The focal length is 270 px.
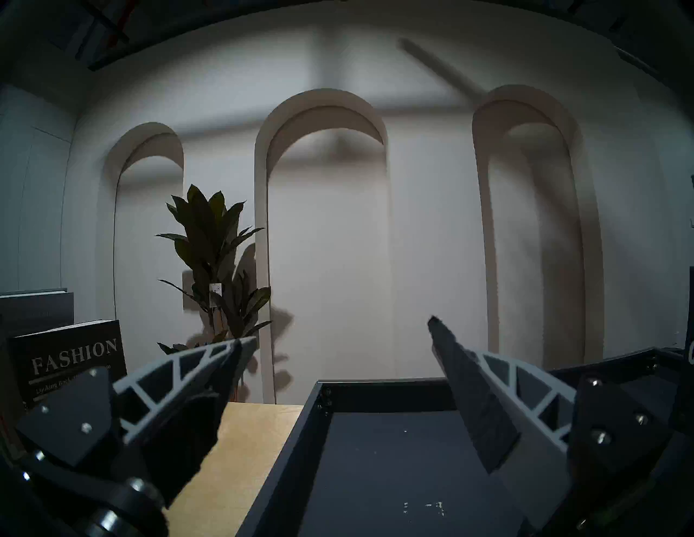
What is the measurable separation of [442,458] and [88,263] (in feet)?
7.817

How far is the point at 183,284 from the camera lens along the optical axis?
61.46 inches

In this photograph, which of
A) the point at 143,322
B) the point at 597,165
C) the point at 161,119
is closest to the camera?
the point at 597,165

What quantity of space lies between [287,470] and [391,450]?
15.8 centimetres

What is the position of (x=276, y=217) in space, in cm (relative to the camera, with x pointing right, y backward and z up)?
(-44.0, -171.2, 34.4)

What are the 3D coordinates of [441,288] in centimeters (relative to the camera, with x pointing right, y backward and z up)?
(53.4, -141.7, -10.4)

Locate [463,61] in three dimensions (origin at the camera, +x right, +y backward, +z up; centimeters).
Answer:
(74.8, -143.6, 130.5)

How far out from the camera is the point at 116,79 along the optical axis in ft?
5.438

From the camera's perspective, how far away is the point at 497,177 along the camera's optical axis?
1591mm

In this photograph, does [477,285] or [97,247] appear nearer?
[477,285]

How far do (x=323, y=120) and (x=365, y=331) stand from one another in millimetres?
1414

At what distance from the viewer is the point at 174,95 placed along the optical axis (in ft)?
5.232

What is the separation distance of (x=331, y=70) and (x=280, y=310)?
5.085 ft

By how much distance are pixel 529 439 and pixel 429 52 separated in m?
2.042

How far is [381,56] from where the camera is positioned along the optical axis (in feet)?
4.861

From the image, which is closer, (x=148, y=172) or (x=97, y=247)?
(x=97, y=247)

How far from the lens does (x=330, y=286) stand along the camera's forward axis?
1.666 m

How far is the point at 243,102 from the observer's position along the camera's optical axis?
60.93 inches

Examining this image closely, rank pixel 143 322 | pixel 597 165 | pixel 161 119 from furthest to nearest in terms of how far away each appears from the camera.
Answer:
pixel 143 322 > pixel 161 119 > pixel 597 165

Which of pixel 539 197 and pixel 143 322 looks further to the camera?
pixel 143 322

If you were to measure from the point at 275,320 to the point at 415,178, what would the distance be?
1.219m

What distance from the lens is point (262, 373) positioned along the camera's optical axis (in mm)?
1509

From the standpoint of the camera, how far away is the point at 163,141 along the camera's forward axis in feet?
5.861
